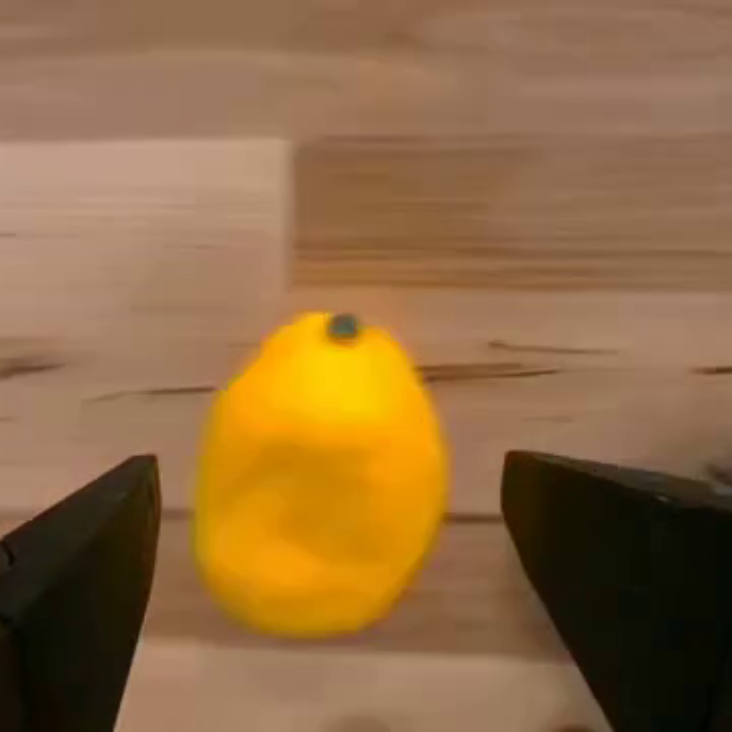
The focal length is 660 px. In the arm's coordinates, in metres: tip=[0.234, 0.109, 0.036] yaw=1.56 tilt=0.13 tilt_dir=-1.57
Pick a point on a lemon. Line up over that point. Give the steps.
Lemon: pixel (322, 474)
Going straight down, the gripper lands at: (339, 438)
Gap right in the picture: about -0.003 m
Gap up in the picture: about -0.007 m
Picture right, in the arm's axes = (cos(yaw), sin(yaw)) = (cos(1.56), sin(1.56)) = (0.011, 1.000)
Picture up, in the arm's axes = (-sin(yaw), cos(yaw)) = (-1.000, 0.011)
Move = gap right * picture right + gap up * picture up = -0.003 * (0.011, 1.000) + (-0.007) * (-1.000, 0.011) = (0.007, -0.003) m
New position = tip + move = (0.234, 0.109) + (0.007, -0.003) = (0.241, 0.106) m
Length of the move = sqrt(0.007^2 + (-0.003)^2) = 0.008 m
Already lined up (within 0.02 m)? 0.008 < 0.02, so yes
